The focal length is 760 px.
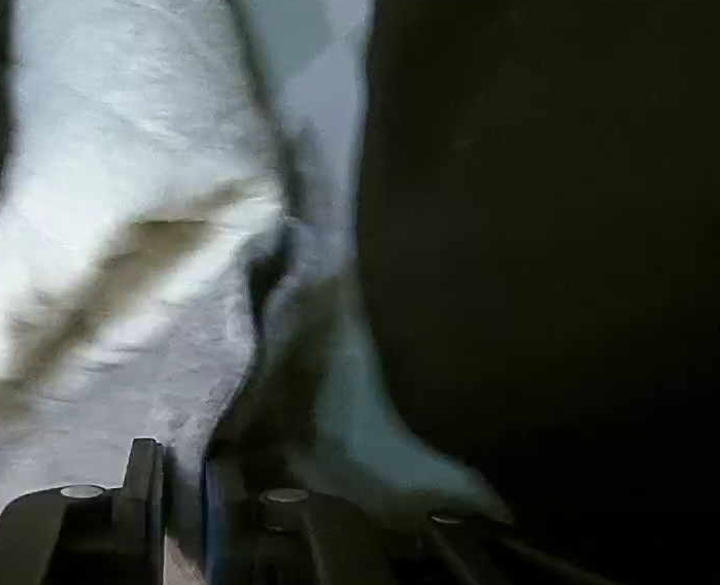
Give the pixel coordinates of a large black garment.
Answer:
(696, 201)

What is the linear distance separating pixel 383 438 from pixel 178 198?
87 millimetres

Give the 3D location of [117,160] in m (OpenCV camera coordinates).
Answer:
(-0.067, -0.038, 0.206)

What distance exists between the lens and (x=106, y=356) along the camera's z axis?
0.256 meters

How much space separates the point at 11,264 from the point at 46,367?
0.192 ft

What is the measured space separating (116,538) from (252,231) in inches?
5.46

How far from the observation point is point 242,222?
22.2cm

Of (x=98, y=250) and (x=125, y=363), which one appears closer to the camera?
(x=98, y=250)

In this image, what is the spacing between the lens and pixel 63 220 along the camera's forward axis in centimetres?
20.9

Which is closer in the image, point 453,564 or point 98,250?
point 453,564

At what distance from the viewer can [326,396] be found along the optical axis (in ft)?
0.738

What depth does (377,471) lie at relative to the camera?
0.202m

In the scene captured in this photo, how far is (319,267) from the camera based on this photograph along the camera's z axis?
244 millimetres

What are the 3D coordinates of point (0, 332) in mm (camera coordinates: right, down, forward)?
(-114, 13, 226)

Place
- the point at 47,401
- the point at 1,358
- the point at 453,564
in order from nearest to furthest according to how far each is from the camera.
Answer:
the point at 453,564, the point at 1,358, the point at 47,401

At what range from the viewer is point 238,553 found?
9.6cm

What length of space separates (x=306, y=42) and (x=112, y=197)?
12.5 cm

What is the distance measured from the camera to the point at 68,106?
22.3 centimetres
